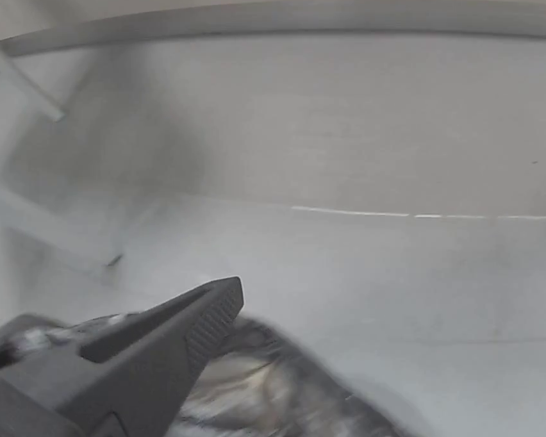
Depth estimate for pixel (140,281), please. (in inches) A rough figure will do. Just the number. 19
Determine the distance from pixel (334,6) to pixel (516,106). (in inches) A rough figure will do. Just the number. 13
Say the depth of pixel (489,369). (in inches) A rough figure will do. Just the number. 12
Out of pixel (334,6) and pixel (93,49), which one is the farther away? pixel (93,49)
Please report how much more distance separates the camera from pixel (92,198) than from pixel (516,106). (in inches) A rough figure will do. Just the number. 8
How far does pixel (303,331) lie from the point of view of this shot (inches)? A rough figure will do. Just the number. 15
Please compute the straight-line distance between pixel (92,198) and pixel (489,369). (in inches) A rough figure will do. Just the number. 24
